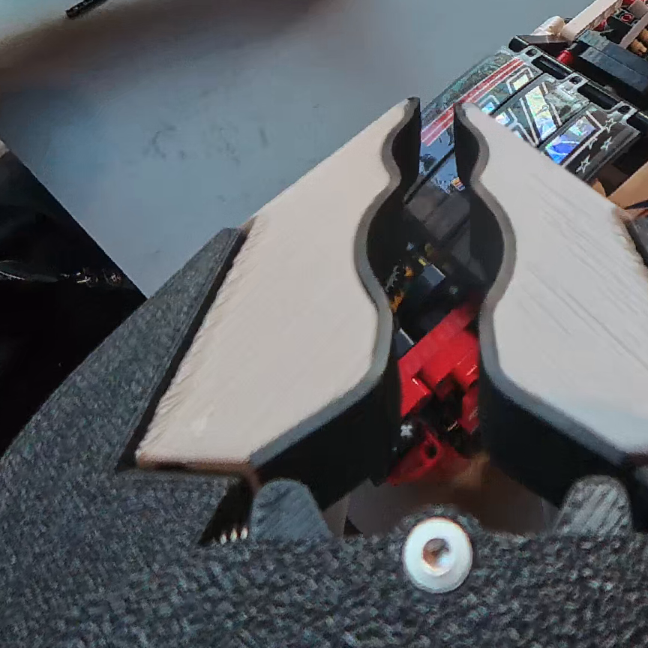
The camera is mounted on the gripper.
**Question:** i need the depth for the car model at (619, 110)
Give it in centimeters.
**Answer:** 20.2 centimeters.

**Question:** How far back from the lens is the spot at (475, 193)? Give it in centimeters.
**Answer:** 10.7 centimeters.

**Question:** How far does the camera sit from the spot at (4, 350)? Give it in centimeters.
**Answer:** 36.1 centimeters.

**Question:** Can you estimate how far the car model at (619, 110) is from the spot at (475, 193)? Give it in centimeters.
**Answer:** 13.9 centimeters.

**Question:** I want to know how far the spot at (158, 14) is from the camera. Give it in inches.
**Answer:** 17.2 inches.

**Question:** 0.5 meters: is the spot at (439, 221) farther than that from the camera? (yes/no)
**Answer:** No.

